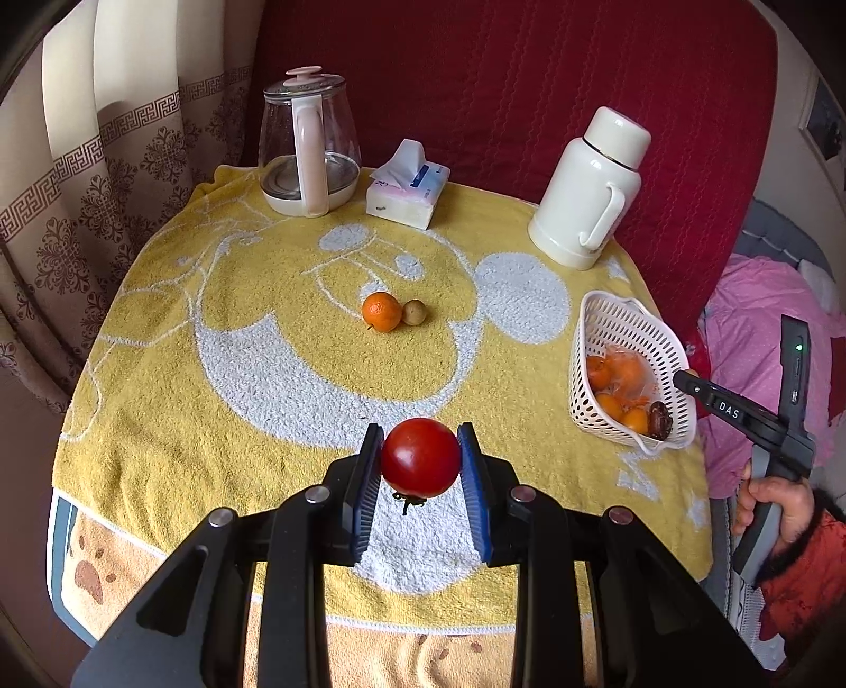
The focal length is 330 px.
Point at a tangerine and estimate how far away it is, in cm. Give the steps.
Position in the image: (380, 309)
Opposite edges: (366, 298), (398, 324)
Apparent span = √((398 - 366)² + (324 - 298)²) = 41 px
True span ≈ 3.9 cm
Depth = focal length × true span / apparent span = 330 × 3.9 / 41 = 31.4 cm
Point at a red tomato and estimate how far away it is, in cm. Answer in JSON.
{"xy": [421, 452], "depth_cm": 10.3}
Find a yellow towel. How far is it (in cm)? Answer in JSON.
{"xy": [236, 369], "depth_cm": 27.5}
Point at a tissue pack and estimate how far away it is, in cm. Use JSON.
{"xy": [406, 187], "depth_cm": 40.0}
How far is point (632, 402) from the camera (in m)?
0.288
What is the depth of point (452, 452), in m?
0.106
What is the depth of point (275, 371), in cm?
28.3
